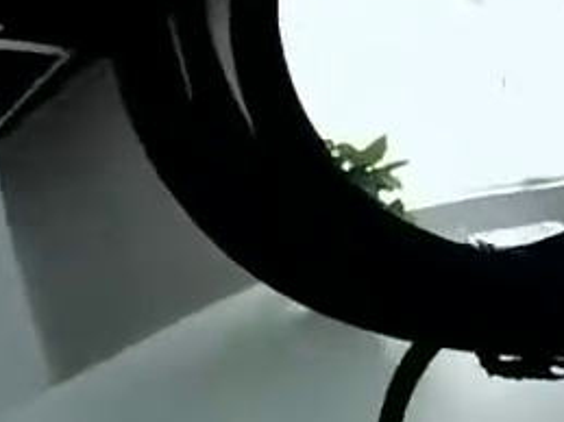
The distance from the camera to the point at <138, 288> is 2.87 m.
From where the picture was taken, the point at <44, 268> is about 3.23 m away.
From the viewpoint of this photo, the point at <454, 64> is 2.08 m away.
